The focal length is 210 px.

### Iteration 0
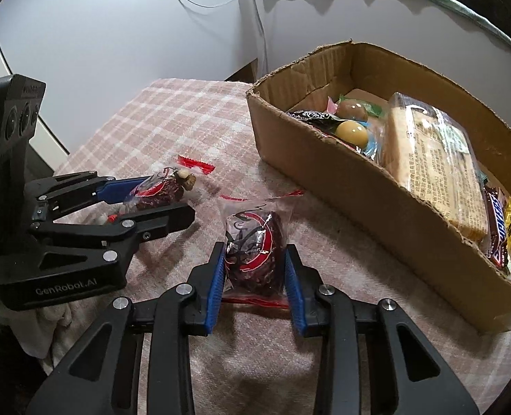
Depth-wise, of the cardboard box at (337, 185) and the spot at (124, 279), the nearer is the spot at (124, 279).
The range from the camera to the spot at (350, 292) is 11.1 cm.

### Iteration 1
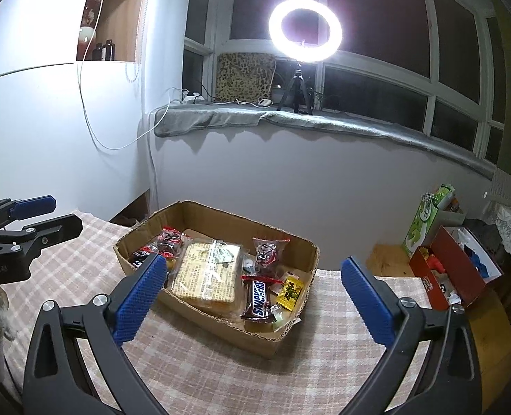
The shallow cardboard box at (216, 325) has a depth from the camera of 19.4 cm.
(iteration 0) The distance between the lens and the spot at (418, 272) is 9.9 cm.
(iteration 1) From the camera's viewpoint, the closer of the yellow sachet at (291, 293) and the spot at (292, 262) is the yellow sachet at (291, 293).
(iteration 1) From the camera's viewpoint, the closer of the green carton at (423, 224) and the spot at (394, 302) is the spot at (394, 302).
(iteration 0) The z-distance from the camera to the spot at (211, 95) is 24.1 cm.
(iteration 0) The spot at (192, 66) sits 41.0 cm from the camera.
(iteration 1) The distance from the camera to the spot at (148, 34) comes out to 51.8 cm.
